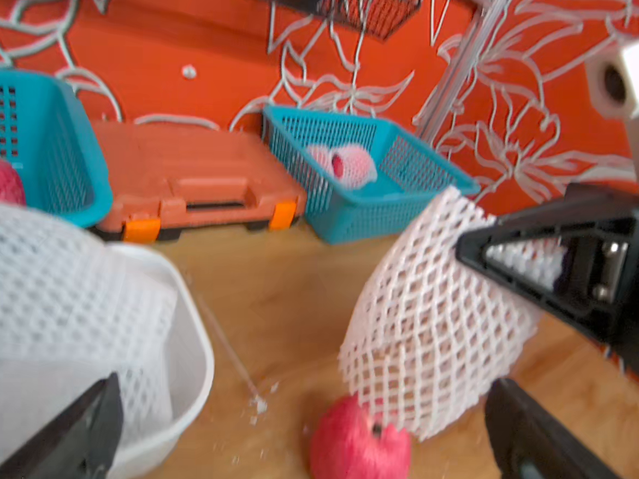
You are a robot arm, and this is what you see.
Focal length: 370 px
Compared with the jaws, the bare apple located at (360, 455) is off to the right.
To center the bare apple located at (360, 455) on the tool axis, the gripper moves 37 millimetres right and 184 millimetres down.
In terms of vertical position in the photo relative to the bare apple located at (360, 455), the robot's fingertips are further up.
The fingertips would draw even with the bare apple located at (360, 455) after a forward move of 88 millimetres.
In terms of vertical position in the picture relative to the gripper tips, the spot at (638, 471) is further down.
